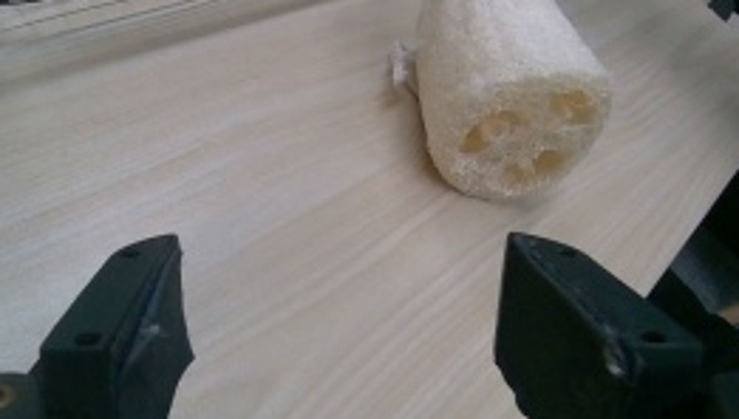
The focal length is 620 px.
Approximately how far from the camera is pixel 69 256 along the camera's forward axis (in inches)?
6.30

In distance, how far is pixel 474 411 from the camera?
201mm

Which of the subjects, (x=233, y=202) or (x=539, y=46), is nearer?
(x=233, y=202)

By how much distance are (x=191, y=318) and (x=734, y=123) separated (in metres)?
0.396

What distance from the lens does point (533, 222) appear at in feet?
0.890

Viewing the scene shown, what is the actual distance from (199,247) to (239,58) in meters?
0.088

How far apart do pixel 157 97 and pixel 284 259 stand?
0.071 m

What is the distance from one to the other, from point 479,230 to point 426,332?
0.191ft

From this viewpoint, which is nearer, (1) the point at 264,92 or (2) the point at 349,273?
(2) the point at 349,273

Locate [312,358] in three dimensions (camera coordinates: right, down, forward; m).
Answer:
(-0.017, 0.045, 0.182)

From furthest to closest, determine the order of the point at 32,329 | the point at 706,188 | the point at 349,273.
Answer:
the point at 706,188, the point at 349,273, the point at 32,329

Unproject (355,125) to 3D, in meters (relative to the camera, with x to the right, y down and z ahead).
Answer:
(-0.007, -0.033, 0.249)

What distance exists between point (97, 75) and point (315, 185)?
8.3 cm

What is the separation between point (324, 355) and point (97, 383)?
12.3 centimetres

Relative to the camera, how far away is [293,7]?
0.270 meters

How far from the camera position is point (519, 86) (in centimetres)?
21.5

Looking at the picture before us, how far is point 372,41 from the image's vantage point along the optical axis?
11.29 inches

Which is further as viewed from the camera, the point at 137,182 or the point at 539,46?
the point at 539,46

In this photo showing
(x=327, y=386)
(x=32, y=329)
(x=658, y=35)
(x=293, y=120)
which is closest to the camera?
(x=32, y=329)

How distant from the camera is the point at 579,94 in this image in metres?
0.224

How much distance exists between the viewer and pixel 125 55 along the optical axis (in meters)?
0.208

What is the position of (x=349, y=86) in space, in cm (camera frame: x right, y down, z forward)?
(-0.9, -5.1, 26.0)

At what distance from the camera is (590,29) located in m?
0.407
